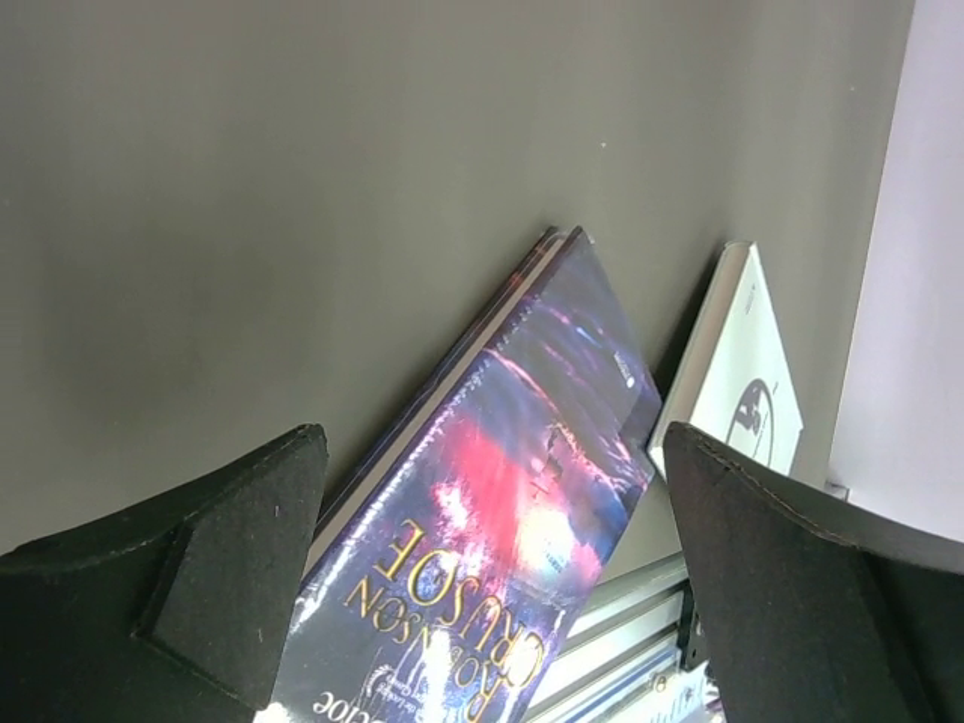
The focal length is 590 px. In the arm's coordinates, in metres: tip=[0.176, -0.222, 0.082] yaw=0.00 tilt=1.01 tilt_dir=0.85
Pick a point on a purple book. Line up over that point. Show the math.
Purple book: at (467, 541)
Spot straight below the gripper: (346, 394)
Gap right in the image: about 0.038 m
Gap up in the image: about -0.061 m
Image right, in the arm's axes = (cos(yaw), sin(yaw)) = (cos(0.00), sin(0.00)) = (1.000, 0.000)
Image up, in the arm's axes = (-sin(yaw), cos(yaw)) = (0.000, 1.000)
Move = gap right * image right + gap up * image up = 0.038 * (1.000, 0.000) + (-0.061) * (0.000, 1.000) = (0.038, -0.061) m
Target = tip + move = (0.176, -0.222) + (0.038, -0.061) = (0.214, -0.283) m
Distance to move = sqrt(0.038^2 + (-0.061)^2) = 0.072 m
Lined up to begin with (within 0.02 m)? 0.072 >= 0.02, so no
